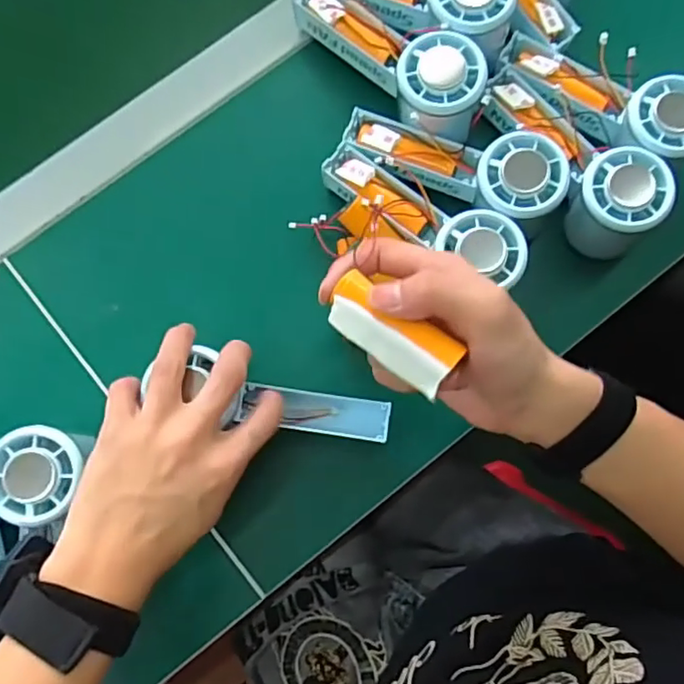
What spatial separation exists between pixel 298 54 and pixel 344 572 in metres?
0.406

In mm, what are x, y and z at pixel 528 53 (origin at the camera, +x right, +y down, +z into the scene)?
(132, -203, 430)

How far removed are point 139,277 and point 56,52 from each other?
27.19 inches

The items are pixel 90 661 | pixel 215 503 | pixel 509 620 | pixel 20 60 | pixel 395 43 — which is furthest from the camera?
pixel 20 60

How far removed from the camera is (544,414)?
29.8cm

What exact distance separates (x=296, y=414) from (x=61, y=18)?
2.746 feet

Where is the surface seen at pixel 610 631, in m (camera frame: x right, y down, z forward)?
(0.153, 0.165, 0.322)

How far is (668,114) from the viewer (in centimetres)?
39.0

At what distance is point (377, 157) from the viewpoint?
1.353 feet

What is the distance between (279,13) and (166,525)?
14.64 inches

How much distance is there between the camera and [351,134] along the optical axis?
0.423m

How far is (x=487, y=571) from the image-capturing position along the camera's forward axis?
40.7 centimetres

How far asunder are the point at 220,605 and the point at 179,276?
237mm

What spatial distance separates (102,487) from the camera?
31.2 cm

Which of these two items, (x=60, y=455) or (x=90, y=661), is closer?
(x=90, y=661)

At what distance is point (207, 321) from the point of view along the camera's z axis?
0.453 metres

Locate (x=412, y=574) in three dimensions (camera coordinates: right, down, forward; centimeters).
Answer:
(5.7, 18.9, 47.0)

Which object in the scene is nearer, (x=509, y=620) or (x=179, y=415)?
(x=179, y=415)

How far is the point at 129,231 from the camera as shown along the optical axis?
442 millimetres

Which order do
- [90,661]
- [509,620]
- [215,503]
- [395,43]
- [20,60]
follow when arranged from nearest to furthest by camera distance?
1. [90,661]
2. [215,503]
3. [509,620]
4. [395,43]
5. [20,60]

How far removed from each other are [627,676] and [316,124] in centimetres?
41.4

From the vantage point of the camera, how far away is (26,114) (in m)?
0.938
